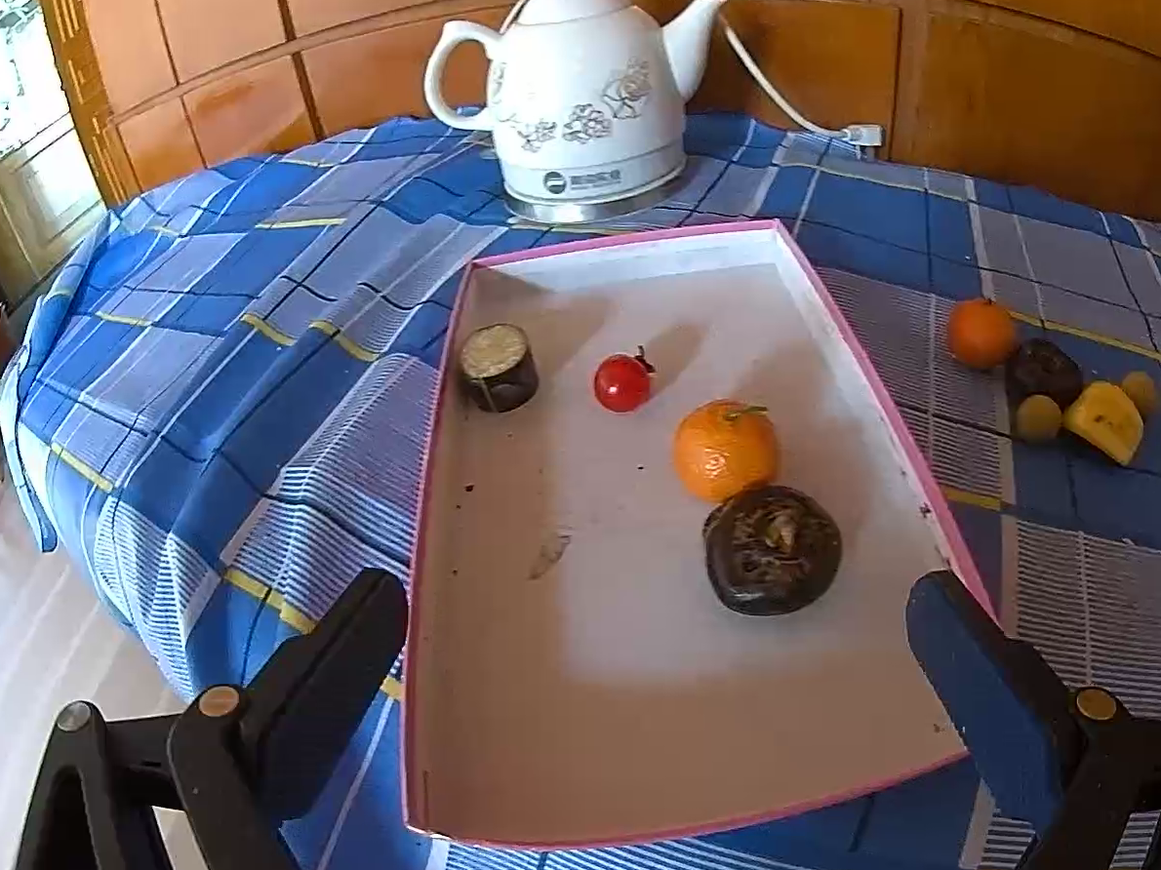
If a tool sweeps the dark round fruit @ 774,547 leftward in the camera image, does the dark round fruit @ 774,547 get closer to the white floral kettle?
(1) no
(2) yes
2
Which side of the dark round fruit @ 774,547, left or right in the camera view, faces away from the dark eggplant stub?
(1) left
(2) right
2
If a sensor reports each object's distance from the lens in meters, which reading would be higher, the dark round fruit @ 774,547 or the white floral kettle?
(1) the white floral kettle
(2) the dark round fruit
1
